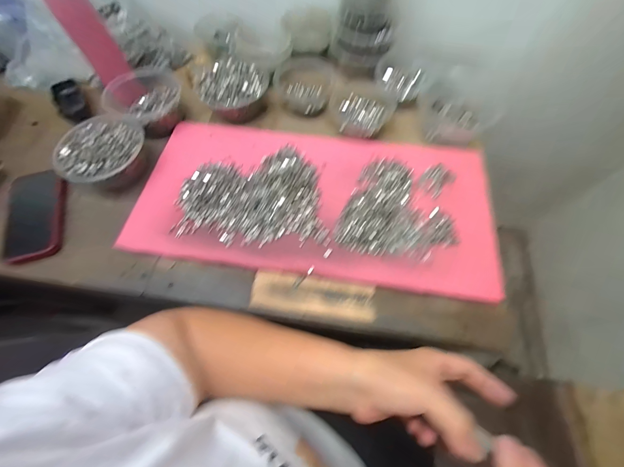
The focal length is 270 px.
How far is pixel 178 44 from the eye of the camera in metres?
0.664

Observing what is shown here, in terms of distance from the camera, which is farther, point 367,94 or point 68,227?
point 367,94

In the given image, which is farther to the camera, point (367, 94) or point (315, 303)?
point (367, 94)

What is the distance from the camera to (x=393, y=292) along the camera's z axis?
395 mm

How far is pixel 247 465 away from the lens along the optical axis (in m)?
0.201

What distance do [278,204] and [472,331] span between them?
13.27 inches

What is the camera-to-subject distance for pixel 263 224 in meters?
0.427

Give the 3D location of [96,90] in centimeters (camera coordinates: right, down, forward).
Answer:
(-47.8, -31.7, 60.3)

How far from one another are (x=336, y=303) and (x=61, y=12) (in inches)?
25.29

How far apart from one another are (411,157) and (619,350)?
0.873 m

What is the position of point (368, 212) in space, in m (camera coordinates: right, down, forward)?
(0.088, -0.034, 0.425)

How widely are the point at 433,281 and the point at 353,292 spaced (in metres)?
0.119

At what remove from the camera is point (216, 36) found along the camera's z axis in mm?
653

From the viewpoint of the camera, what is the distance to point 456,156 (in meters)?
0.497

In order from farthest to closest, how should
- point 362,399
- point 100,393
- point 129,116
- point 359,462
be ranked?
1. point 129,116
2. point 359,462
3. point 362,399
4. point 100,393

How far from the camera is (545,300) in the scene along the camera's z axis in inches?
39.11

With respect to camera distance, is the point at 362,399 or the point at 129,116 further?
the point at 129,116

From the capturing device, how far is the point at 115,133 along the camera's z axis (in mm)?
451

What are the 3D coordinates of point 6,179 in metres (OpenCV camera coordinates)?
(-0.541, -0.095, 0.482)

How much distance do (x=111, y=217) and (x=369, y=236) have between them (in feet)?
1.440

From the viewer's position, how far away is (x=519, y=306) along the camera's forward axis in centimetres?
107.1

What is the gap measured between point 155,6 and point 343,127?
0.522 metres

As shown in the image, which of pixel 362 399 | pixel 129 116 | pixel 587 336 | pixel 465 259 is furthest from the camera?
pixel 587 336
